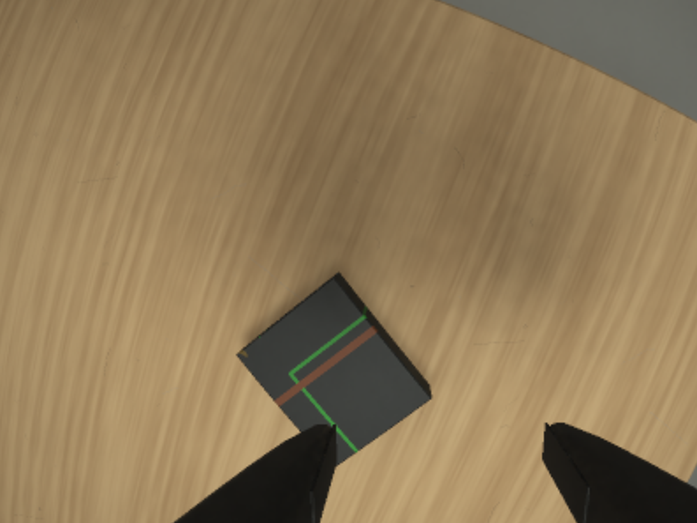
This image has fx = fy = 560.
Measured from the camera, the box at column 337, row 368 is 0.27 m away.
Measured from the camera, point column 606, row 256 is 0.28 m away.
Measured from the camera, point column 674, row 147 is 0.27 m away.
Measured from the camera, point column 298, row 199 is 0.29 m away.
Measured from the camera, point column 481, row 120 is 0.28 m away.
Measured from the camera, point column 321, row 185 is 0.29 m away.
